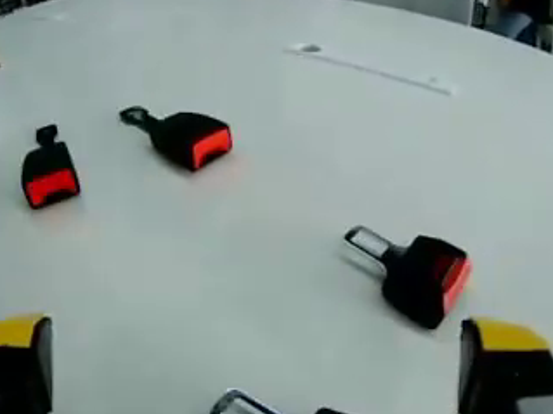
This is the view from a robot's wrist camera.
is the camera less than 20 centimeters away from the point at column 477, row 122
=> No.
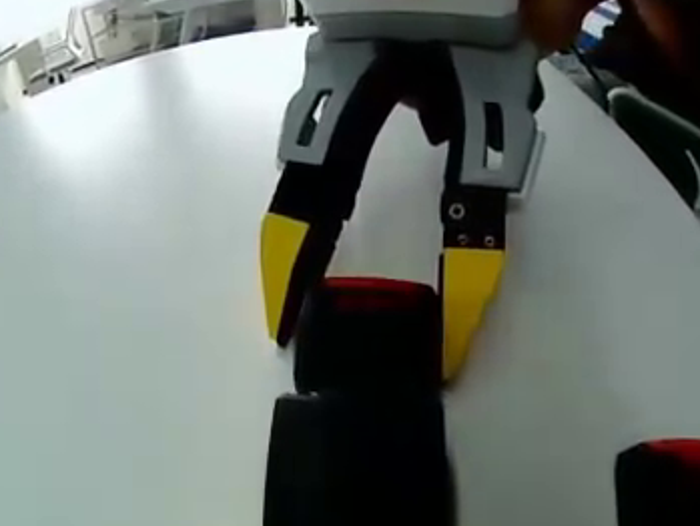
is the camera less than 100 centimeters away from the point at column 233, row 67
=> Yes.
